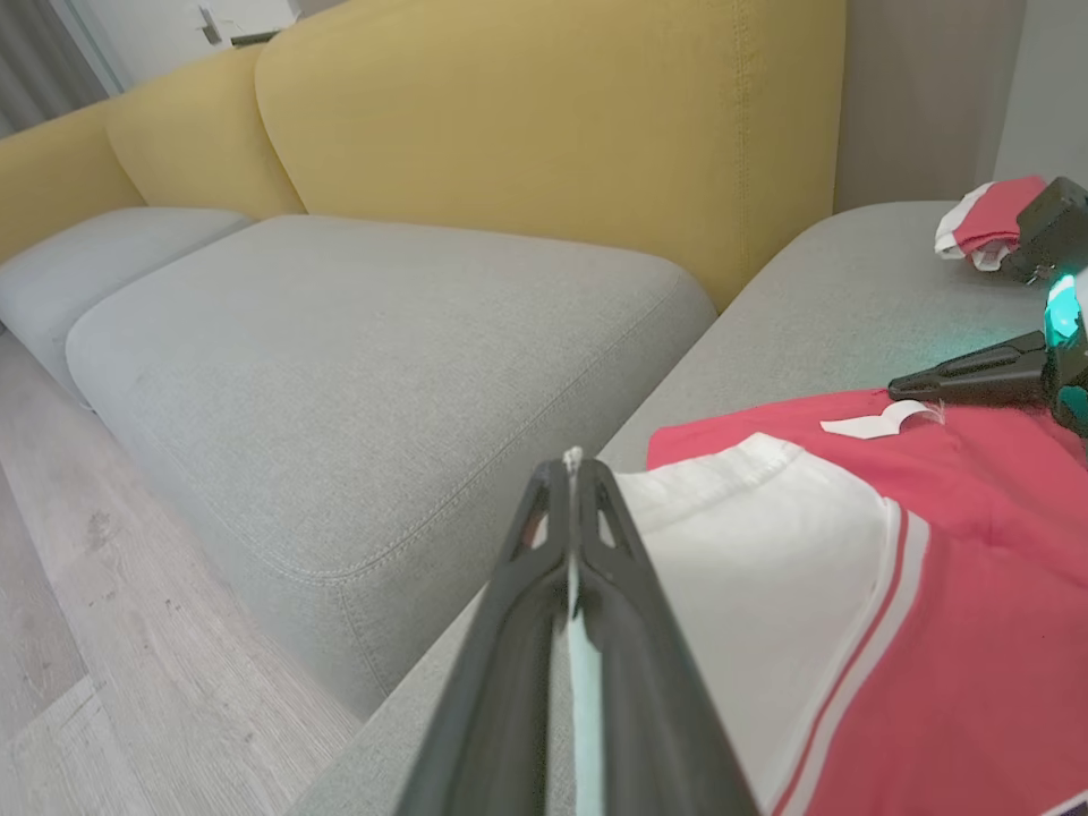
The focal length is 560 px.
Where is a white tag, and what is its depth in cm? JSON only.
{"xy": [873, 426], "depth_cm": 29.3}
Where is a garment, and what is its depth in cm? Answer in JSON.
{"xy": [963, 661], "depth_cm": 17.8}
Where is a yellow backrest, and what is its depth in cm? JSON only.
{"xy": [617, 122], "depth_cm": 66.0}
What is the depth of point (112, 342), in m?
0.837
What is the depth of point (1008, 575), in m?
0.191
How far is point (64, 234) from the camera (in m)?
1.634
